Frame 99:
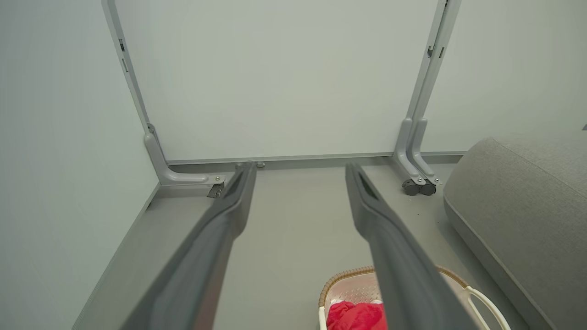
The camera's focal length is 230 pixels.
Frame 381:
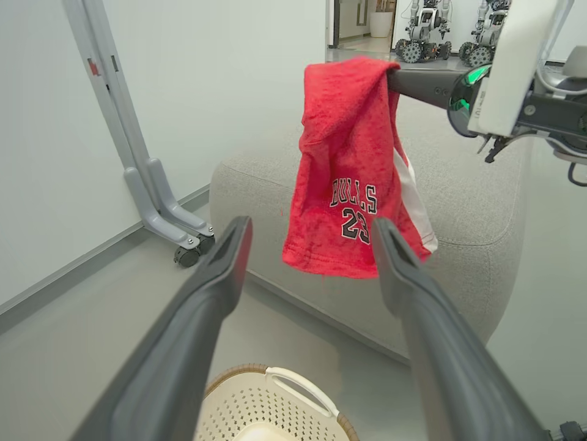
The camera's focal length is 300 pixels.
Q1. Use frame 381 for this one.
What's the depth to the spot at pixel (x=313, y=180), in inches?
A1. 10.4in

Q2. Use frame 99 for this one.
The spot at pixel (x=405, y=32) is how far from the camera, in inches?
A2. 28.2in

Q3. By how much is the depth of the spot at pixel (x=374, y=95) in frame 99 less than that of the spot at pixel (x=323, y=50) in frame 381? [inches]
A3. 19.6in

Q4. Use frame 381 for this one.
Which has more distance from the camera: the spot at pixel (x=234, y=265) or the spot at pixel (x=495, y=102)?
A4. the spot at pixel (x=495, y=102)

